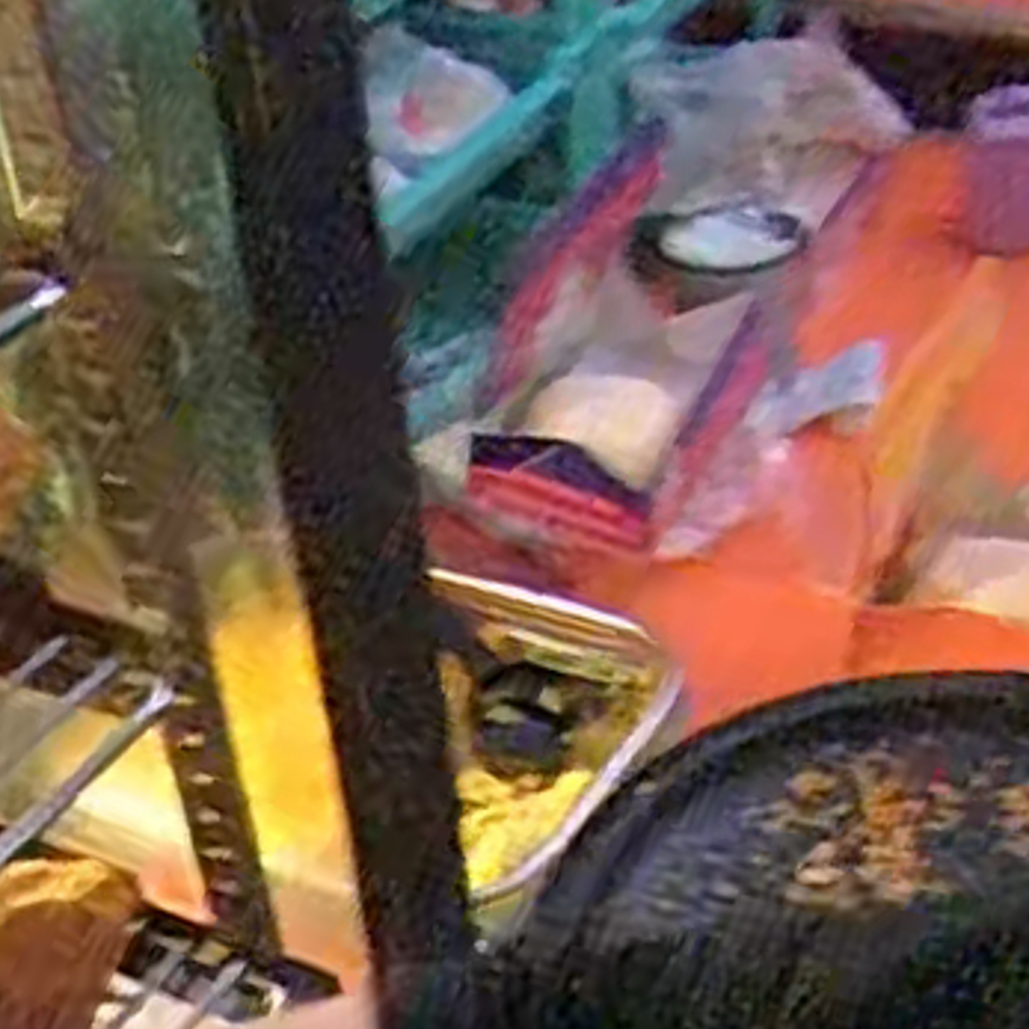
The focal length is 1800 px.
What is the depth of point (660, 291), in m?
0.992
